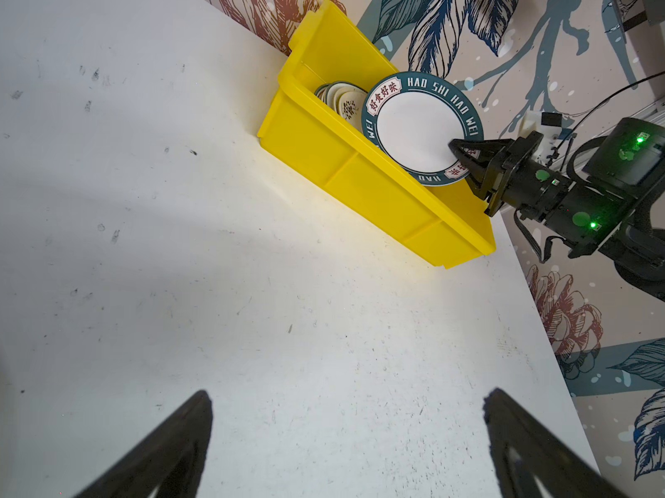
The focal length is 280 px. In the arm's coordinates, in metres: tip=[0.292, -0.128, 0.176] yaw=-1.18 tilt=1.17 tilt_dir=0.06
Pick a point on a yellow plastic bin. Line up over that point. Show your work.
Yellow plastic bin: pixel (339, 173)
Going straight down, the gripper lands at: (206, 429)
Gap right in the picture ≈ 0.079 m
Gap up in the picture ≈ 0.253 m
Picture right, in the arm's axes = (cos(yaw), sin(yaw)) = (cos(-1.18), sin(-1.18)) = (0.381, -0.925)
Picture up, in the arm's axes = (-sin(yaw), cos(yaw)) = (0.925, 0.381)
Move = gap right * picture right + gap up * picture up = 0.079 * (0.381, -0.925) + 0.253 * (0.925, 0.381) = (0.264, 0.023) m
Goal = tip + move = (0.292, -0.128) + (0.264, 0.023) = (0.556, -0.105) m
Distance to move = sqrt(0.264^2 + 0.023^2) = 0.265 m
Lined up before the move (within 0.02 m)? 0.265 >= 0.02, so no
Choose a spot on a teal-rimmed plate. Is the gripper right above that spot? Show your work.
Teal-rimmed plate: pixel (418, 129)
Going straight down, the gripper lands at: (206, 429)
Gap right in the picture ≈ 0.183 m
Gap up in the picture ≈ 0.357 m
Picture right, in the arm's axes = (cos(yaw), sin(yaw)) = (cos(-1.18), sin(-1.18)) = (0.381, -0.925)
Picture up, in the arm's axes = (-sin(yaw), cos(yaw)) = (0.925, 0.381)
Move = gap right * picture right + gap up * picture up = 0.183 * (0.381, -0.925) + 0.357 * (0.925, 0.381) = (0.400, -0.033) m
Goal = tip + move = (0.292, -0.128) + (0.400, -0.033) = (0.692, -0.161) m
Distance to move = sqrt(0.400^2 + (-0.033)^2) = 0.401 m
Lined up (within 0.02 m)? 0.401 >= 0.02, so no
